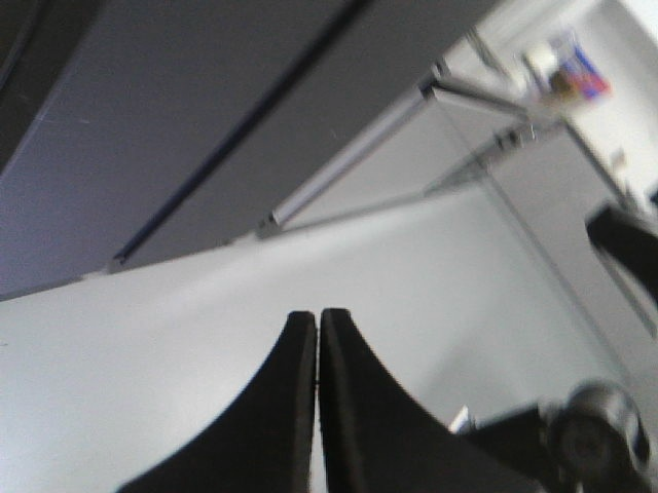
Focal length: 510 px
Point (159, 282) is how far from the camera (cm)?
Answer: 135.7 centimeters
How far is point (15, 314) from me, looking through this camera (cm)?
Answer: 105.3 centimeters
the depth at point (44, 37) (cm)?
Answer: 57.4 centimeters
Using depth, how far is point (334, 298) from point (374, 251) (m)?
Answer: 0.486 meters
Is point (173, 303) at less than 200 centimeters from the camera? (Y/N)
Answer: Y
